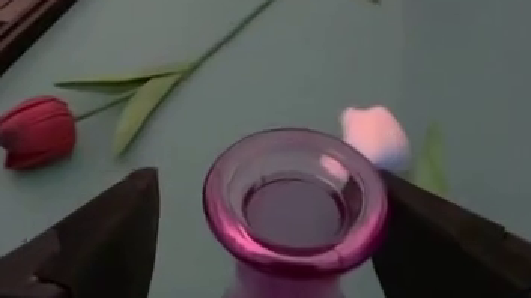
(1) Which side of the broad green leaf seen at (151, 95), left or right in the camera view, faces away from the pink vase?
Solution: Left
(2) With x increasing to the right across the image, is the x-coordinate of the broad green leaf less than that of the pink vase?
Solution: Yes
